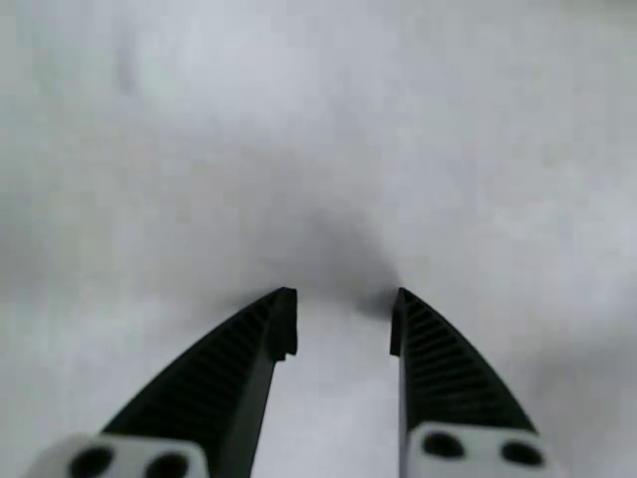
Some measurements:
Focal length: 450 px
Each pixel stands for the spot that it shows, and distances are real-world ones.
Please determine how far apart pixel (53, 417) and pixel (416, 397) are.
~0.126 meters.
How far apart, point to point, are pixel (45, 273) and pixel (376, 281)?
~0.102 meters.
pixel (45, 273) or pixel (416, 397) nearer to camera
Pixel (416, 397).
how far away is pixel (53, 417) from the camera in this shot
~0.149 meters.
